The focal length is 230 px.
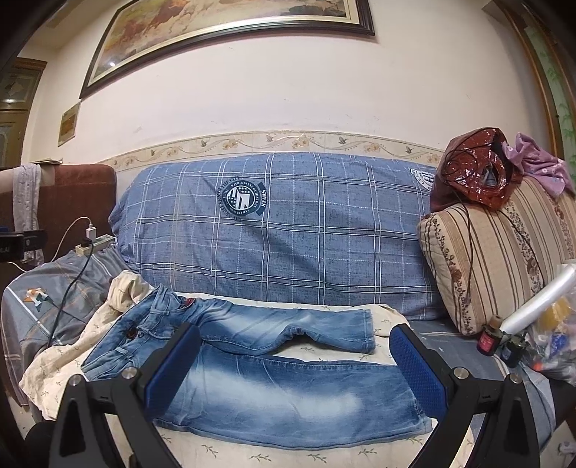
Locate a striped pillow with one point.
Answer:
(493, 254)

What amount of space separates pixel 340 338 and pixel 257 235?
361 millimetres

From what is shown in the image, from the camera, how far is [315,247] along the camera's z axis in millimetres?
621

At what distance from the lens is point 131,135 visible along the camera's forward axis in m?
0.963

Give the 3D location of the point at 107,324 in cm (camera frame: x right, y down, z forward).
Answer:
(-45.8, 21.2, 40.5)

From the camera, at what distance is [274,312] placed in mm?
555

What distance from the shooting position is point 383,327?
17.76 inches

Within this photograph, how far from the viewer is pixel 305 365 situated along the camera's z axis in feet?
1.148

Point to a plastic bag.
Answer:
(549,321)

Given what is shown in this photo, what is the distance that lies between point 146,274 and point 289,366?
566mm

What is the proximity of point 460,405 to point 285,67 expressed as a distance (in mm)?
1173

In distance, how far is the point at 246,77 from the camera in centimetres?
88.0

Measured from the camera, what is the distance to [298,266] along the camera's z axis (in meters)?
0.615

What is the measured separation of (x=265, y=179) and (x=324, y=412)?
0.614 m

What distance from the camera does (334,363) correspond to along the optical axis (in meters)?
0.343

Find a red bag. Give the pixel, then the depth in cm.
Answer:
(478, 173), 43.6 cm

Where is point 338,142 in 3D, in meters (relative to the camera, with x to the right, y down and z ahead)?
(0.210, -0.389, 0.892)

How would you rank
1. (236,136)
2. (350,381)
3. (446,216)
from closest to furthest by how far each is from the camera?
(350,381), (446,216), (236,136)

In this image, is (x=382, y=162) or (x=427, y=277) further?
(x=382, y=162)

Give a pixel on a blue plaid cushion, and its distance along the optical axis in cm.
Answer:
(289,232), 63.5 cm

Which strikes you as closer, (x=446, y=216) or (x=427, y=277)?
(x=446, y=216)
